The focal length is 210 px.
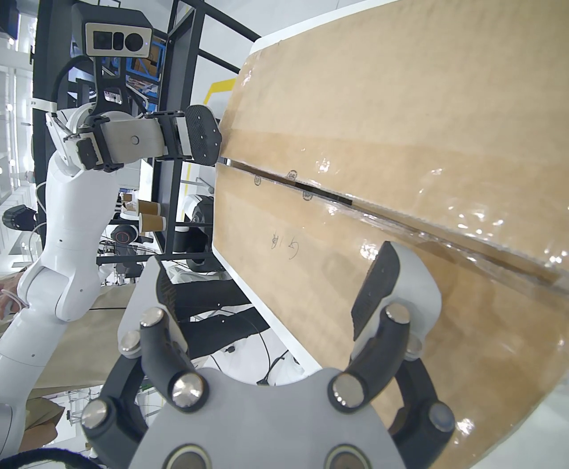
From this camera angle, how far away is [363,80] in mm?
126

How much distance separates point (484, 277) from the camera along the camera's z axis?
0.087 meters

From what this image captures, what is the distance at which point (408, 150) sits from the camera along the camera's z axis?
10.8cm

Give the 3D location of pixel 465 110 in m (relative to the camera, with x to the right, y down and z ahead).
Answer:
(0.085, -0.057, 0.089)

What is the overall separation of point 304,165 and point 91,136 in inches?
7.70

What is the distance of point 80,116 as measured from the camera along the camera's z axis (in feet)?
0.762

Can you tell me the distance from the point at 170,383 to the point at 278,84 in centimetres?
22.5

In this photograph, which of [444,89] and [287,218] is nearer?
[444,89]

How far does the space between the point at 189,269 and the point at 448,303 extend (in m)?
1.903

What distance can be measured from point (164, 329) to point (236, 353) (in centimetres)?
221.1

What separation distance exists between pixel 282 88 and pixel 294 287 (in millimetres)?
176

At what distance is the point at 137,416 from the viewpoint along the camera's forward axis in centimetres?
6.9

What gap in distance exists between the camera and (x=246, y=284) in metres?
0.243

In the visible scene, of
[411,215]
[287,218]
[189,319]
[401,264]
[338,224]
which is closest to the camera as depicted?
[401,264]

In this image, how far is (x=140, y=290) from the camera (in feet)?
0.303

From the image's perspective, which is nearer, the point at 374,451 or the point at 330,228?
the point at 374,451

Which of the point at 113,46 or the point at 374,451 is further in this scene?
the point at 113,46

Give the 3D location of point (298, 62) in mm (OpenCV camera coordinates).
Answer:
(18, -145, 170)

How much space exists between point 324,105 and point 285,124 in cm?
4.2

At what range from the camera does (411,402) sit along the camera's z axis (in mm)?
70

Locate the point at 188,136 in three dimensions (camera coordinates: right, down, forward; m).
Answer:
(-0.096, -0.109, 0.228)

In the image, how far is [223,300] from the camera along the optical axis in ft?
3.470

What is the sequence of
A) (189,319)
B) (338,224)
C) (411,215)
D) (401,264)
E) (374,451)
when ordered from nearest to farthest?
(374,451)
(401,264)
(411,215)
(338,224)
(189,319)
